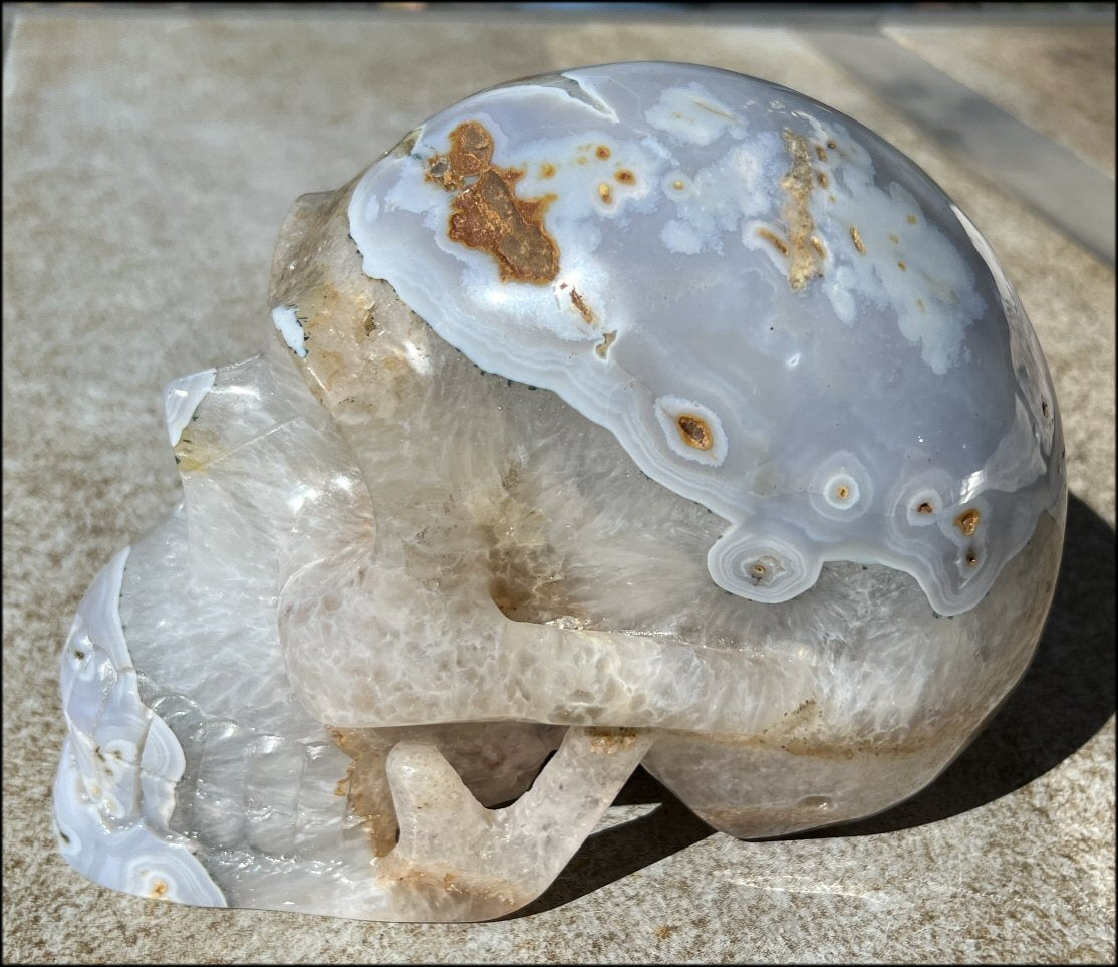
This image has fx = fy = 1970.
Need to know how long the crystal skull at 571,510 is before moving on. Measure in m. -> I'd put the crystal skull at 571,510 at 0.125 meters.
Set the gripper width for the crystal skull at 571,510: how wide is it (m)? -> 0.089 meters wide.
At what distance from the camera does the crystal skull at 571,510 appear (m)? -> It's about 0.226 meters away.
